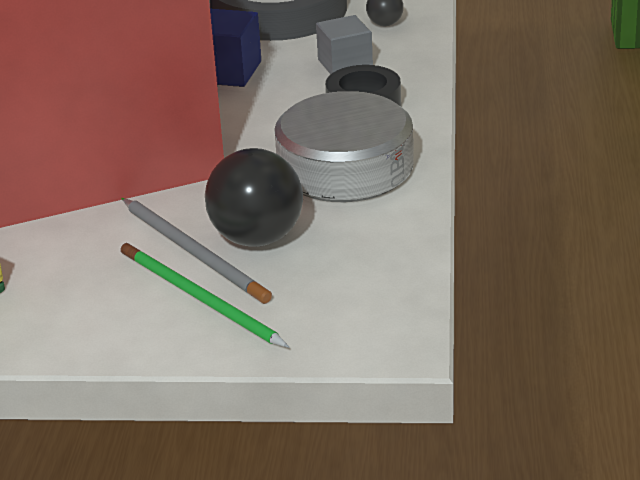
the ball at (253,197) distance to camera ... 89.1 centimetres
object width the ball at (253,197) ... 5.6 centimetres
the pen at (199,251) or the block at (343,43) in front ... the pen
